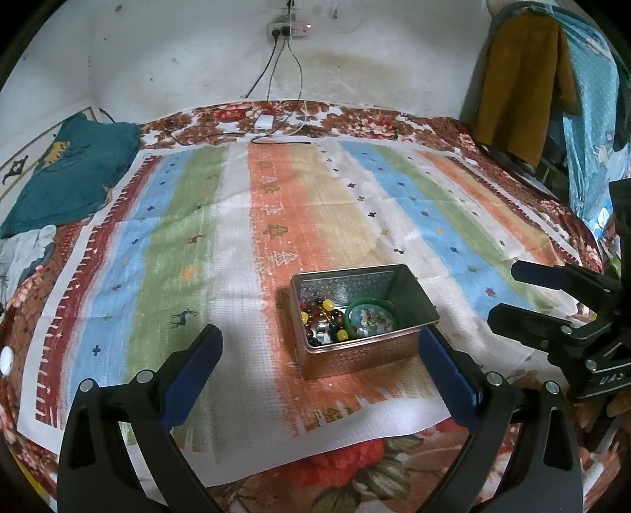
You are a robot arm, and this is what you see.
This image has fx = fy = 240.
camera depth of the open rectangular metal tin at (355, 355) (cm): 21.5
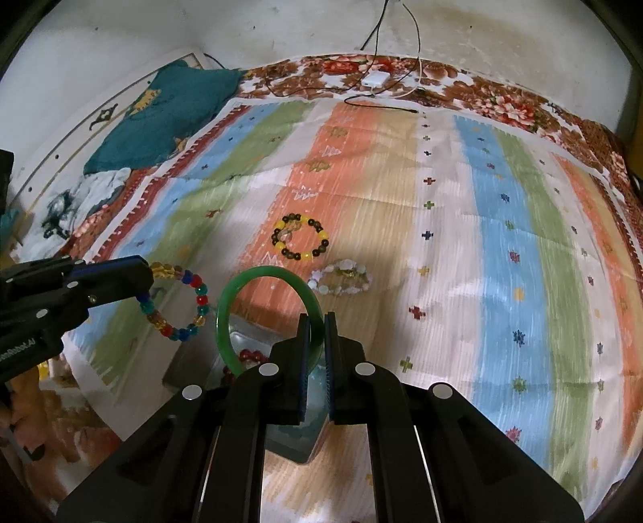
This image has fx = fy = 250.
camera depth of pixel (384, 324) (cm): 24.9
